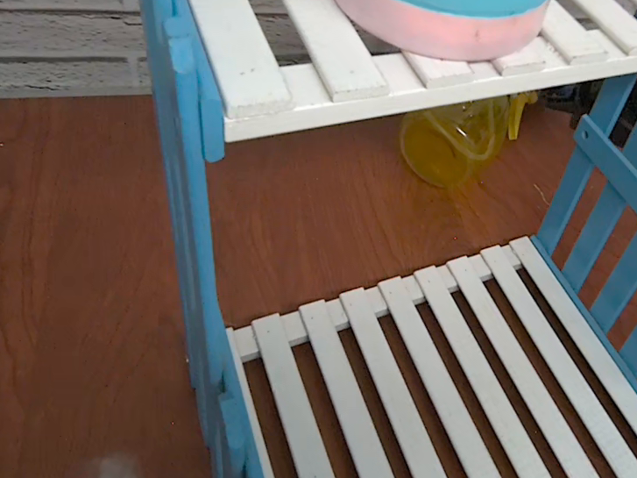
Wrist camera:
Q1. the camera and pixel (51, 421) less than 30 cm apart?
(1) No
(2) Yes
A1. 1

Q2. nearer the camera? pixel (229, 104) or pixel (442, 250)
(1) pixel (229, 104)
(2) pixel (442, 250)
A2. 1

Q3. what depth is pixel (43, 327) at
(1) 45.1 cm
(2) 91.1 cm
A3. 1

